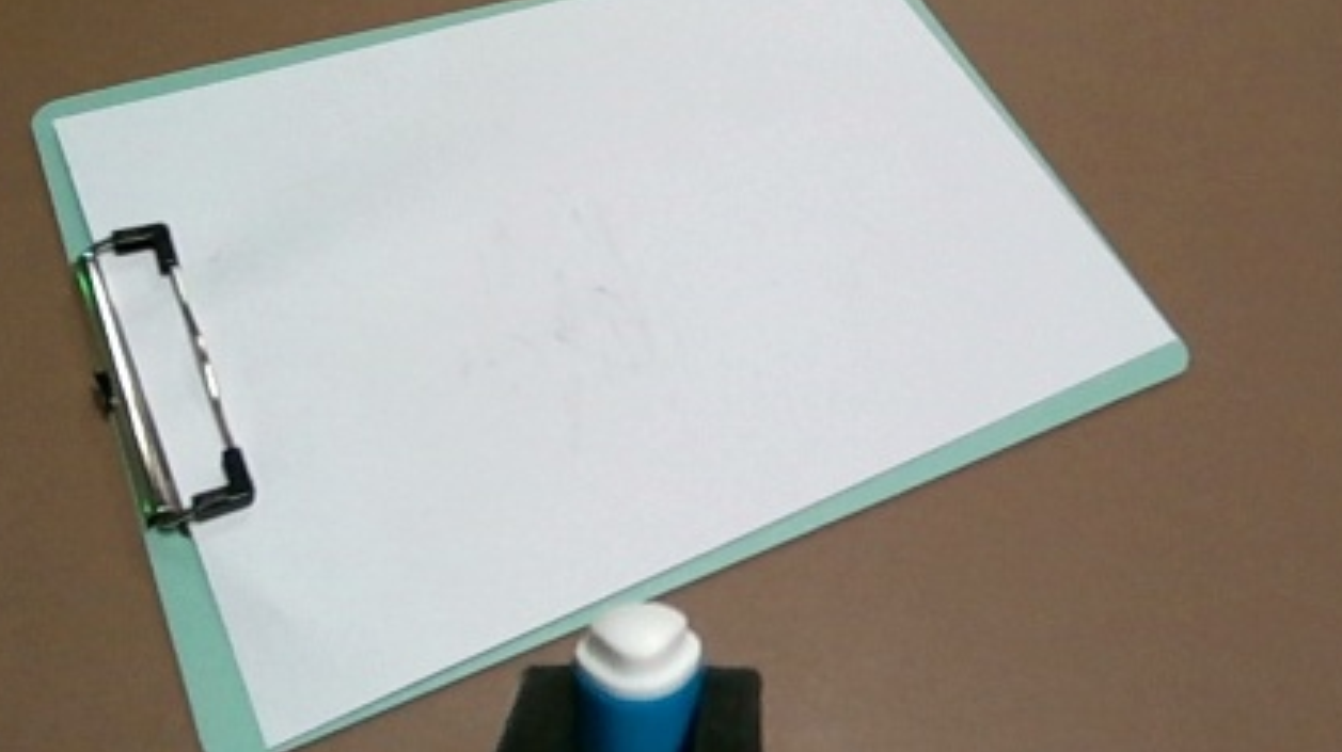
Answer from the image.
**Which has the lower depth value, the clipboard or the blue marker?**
The blue marker is in front.

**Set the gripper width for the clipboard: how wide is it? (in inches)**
The clipboard: about 11.7 inches.

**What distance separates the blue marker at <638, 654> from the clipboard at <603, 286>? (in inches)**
About 9.6 inches apart.

